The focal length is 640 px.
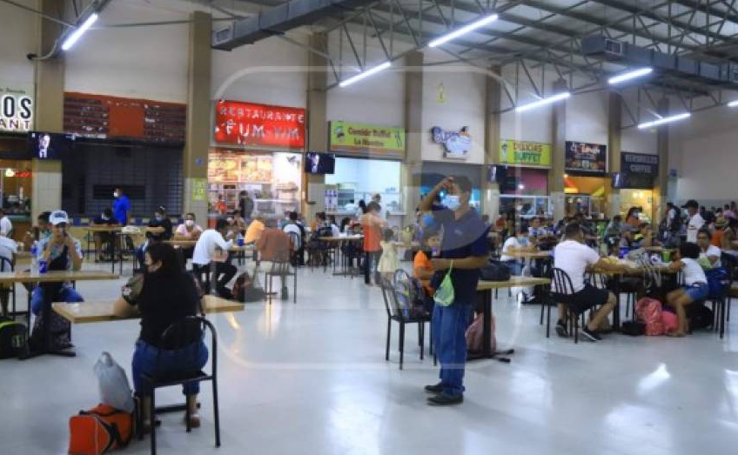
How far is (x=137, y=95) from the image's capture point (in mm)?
13819

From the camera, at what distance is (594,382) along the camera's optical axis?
193 inches

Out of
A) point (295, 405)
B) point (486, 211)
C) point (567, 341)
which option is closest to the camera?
point (295, 405)

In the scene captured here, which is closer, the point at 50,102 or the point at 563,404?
the point at 563,404

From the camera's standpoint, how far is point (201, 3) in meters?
14.1

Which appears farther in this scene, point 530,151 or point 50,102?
point 530,151

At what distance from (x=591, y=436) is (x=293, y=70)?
13.5 metres

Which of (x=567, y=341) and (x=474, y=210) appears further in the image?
(x=567, y=341)

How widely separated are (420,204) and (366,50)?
12.8 m

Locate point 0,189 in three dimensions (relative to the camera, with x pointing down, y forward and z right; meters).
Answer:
(-0.77, 12.82, -7.37)

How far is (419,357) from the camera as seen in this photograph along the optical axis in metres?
5.55

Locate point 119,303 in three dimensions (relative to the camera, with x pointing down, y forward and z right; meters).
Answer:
(0.44, 3.76, -1.46)

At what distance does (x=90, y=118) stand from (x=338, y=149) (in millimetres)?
5947

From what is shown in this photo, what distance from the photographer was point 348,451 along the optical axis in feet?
11.3

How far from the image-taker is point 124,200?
12759 millimetres

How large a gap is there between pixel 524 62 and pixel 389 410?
16630 mm

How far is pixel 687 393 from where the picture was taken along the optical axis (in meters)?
4.68

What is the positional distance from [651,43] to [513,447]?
50.4ft

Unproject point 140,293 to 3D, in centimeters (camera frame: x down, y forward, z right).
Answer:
(35, 341, -121)

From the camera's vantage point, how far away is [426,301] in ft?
18.0

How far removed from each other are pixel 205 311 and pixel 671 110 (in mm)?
23181

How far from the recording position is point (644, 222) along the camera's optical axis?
1216 cm

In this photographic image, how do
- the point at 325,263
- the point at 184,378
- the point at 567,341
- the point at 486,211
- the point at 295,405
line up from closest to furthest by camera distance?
the point at 184,378, the point at 295,405, the point at 567,341, the point at 325,263, the point at 486,211
